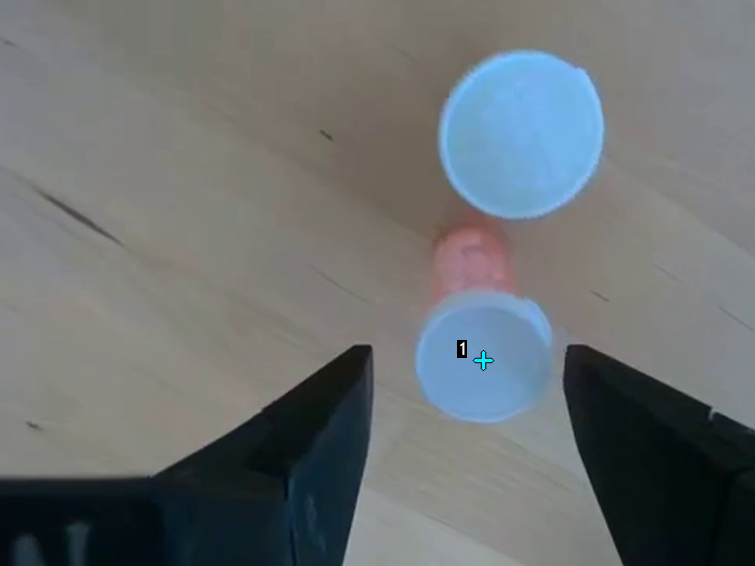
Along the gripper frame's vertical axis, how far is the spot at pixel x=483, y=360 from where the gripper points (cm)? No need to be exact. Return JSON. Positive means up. {"up_cm": 1}
